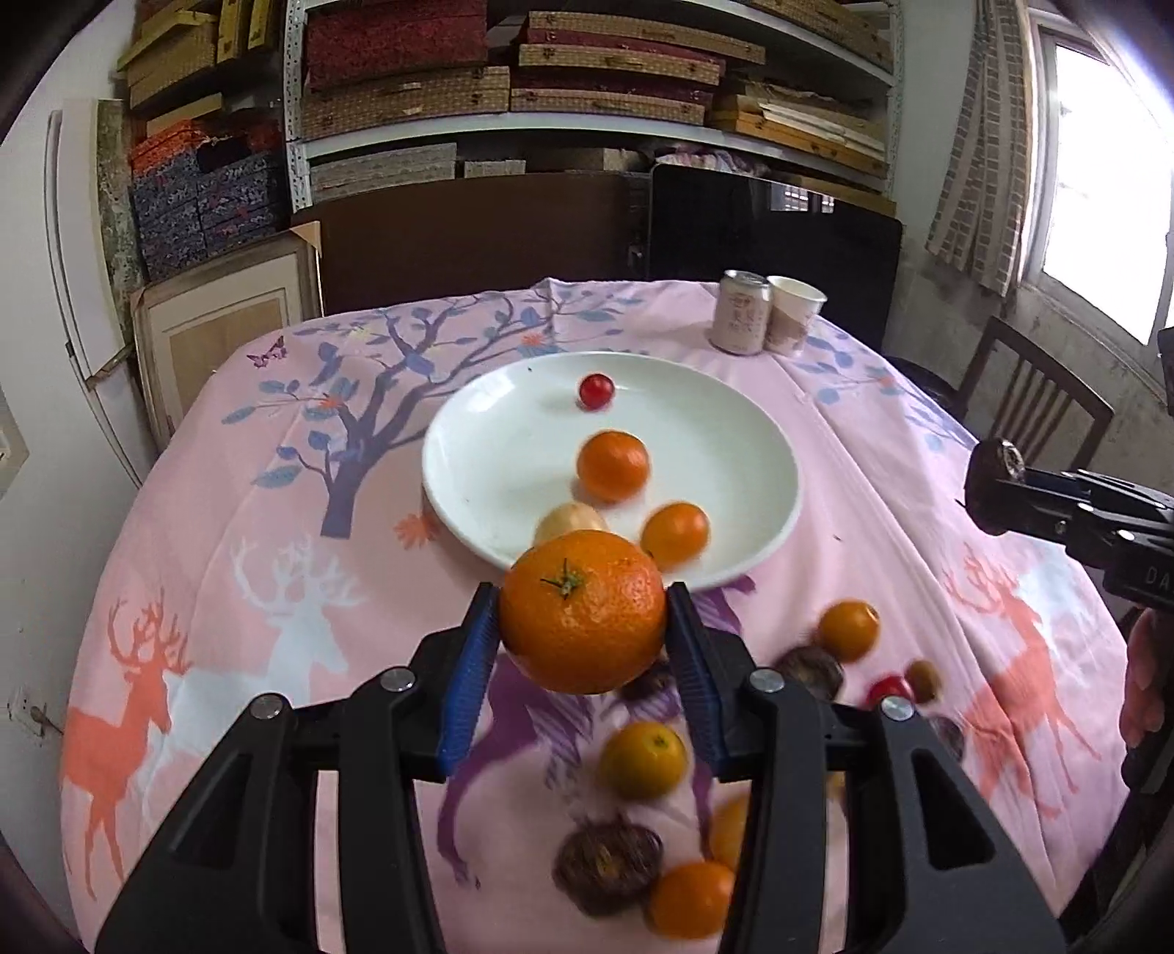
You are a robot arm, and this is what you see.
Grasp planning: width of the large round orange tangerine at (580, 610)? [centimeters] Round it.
4 cm.

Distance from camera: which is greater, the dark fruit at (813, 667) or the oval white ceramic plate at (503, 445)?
The oval white ceramic plate.

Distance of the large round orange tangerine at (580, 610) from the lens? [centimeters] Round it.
10 cm.

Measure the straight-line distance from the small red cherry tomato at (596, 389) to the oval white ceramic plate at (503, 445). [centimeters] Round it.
9 cm.

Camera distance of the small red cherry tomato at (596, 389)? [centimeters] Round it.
37 cm.

